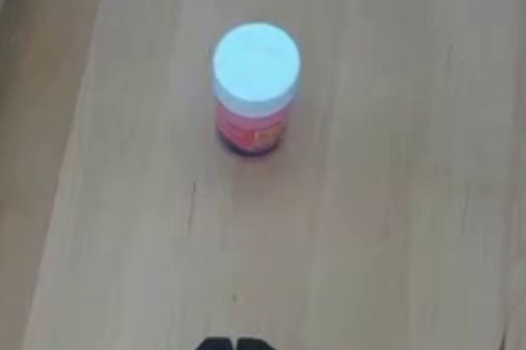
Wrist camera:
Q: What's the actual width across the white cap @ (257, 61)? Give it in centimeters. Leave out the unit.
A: 3.8
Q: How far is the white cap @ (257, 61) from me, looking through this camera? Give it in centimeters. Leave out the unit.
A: 31.6
